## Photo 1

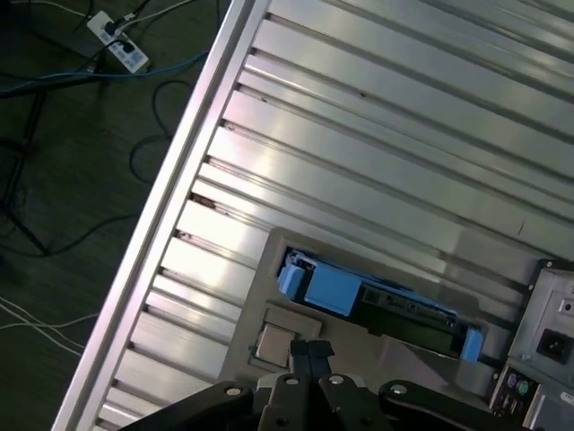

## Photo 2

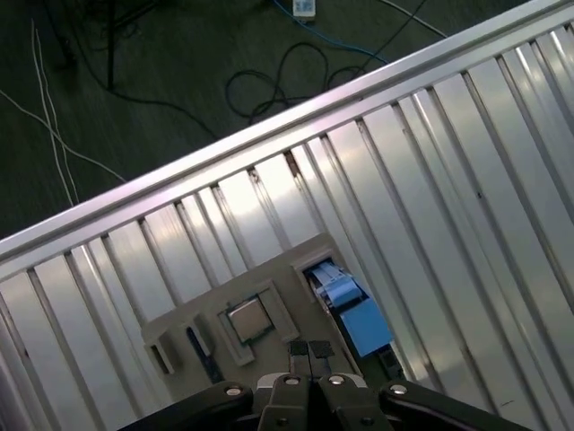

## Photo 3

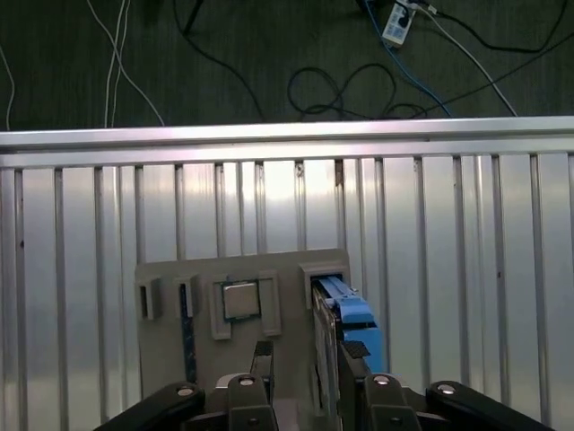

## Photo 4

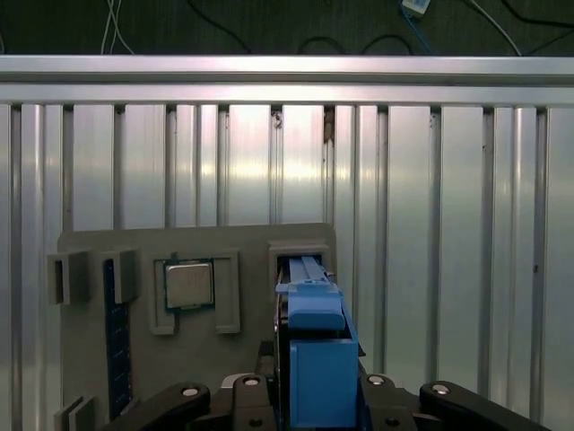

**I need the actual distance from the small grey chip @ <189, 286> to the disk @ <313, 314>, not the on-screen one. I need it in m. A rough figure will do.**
0.16 m

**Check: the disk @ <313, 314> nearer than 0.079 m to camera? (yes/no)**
no

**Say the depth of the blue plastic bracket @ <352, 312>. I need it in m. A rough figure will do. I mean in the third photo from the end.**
0.19 m

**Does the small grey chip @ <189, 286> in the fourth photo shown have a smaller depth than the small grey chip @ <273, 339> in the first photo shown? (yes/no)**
yes

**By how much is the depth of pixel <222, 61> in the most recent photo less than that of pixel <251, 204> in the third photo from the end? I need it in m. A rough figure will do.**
0.09 m

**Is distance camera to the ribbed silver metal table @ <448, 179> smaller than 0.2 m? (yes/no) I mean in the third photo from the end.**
no

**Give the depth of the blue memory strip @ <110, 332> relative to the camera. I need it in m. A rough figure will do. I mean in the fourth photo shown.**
0.24 m

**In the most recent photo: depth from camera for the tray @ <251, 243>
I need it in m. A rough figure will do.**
0.26 m

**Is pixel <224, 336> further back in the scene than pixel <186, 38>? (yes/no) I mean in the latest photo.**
no

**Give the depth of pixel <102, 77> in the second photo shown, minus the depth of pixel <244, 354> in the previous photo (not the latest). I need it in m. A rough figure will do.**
0.85 m

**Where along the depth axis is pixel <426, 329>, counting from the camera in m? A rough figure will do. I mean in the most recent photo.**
0.27 m

